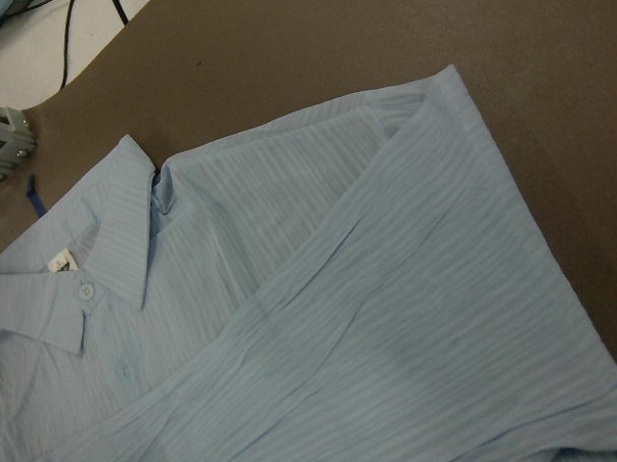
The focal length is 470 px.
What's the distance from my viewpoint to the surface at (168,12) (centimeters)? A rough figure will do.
Approx. 36 cm.
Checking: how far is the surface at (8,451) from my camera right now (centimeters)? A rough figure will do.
Approx. 38 cm.
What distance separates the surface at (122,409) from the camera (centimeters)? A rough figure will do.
Approx. 33 cm.
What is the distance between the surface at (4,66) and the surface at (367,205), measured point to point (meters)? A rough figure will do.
Approx. 0.59 m.
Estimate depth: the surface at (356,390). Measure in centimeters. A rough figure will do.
Approx. 26 cm.
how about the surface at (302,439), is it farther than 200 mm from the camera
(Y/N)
Y.
